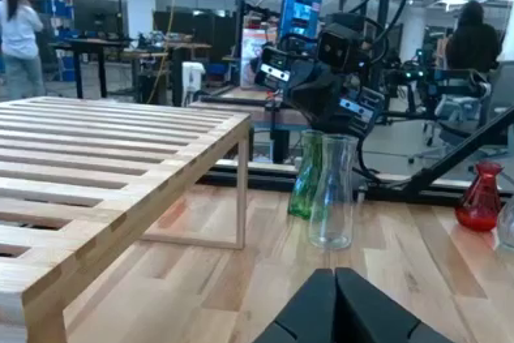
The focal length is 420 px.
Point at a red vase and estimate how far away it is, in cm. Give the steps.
Location: (480, 205)
Opposite edges: (470, 227), (499, 166)
Apparent span = √((499 − 470)² + (227 − 166)²) = 68 px
True span ≈ 10.3 cm
Depth = focal length × true span ÷ apparent span = 420 × 10.3 ÷ 68 = 63.6 cm
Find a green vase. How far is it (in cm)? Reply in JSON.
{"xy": [303, 192], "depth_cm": 66.5}
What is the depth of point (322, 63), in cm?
56.6
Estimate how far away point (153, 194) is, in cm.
22.1
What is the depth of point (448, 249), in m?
0.58
